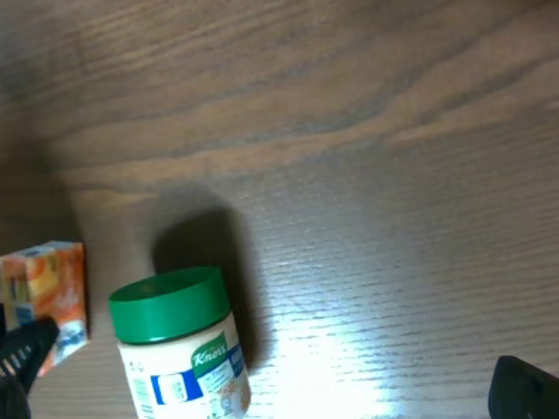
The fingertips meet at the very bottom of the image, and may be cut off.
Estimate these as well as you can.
<question>Can you confirm the jar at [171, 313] lies to the right of the end effector?</question>
<answer>no</answer>
<question>How far are the fingers' ends from the box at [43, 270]? Answer in millimetres. Leave out the unit.</question>
<answer>219</answer>
<question>Measured only along the gripper's pointing direction, how far away from the fingertips is the jar? Answer in millimetres. Leave out the unit.</question>
<answer>122</answer>
